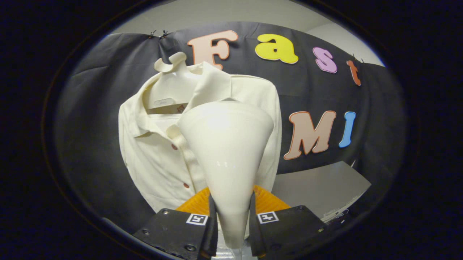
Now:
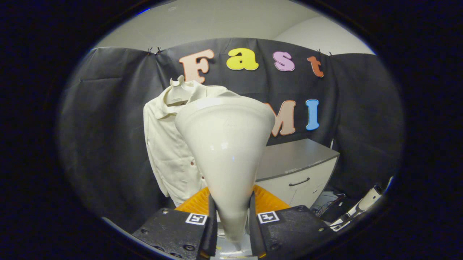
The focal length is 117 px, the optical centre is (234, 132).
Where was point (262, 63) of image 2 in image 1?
[303, 57]
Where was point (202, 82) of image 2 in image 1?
[219, 69]
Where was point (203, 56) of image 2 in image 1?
[222, 38]
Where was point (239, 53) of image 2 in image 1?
[272, 40]
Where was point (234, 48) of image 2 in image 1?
[265, 33]
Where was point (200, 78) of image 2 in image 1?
[217, 66]
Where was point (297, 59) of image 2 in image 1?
[337, 60]
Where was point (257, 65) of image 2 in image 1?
[296, 58]
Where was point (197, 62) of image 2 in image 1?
[213, 45]
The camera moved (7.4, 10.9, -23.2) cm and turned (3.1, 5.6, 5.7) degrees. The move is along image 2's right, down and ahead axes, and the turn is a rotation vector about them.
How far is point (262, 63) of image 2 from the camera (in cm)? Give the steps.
In image 1: (303, 57)
Lens distortion: too large to triangulate
Depth ≈ 71.2 cm
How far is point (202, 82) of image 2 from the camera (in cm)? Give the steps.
In image 1: (219, 69)
Lens distortion: too large to triangulate
Depth ≈ 70.9 cm
